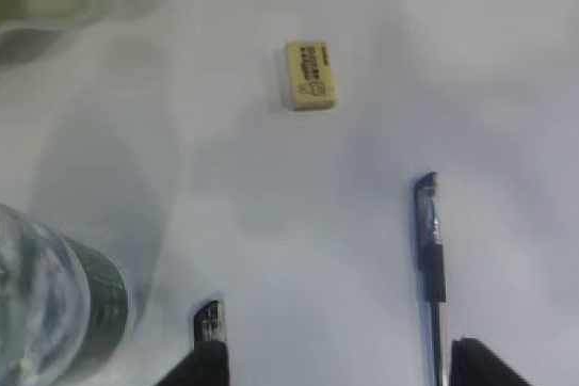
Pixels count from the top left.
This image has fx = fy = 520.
1. will need to grip the yellow eraser seen at column 312, row 82, how wide is it
2.1 centimetres
2. Please report the distance between the lens and the pen seen at column 429, row 235.
27.1 centimetres
3. What is the length of the yellow eraser seen at column 312, row 82 at its widest or tallest, whichever is longer?
3.5 centimetres
4. How far does the bottle seen at column 59, row 298 lie from the point of view of this shot?
14.3 centimetres
5. Estimate depth: the yellow eraser seen at column 312, row 82.
26.9 centimetres
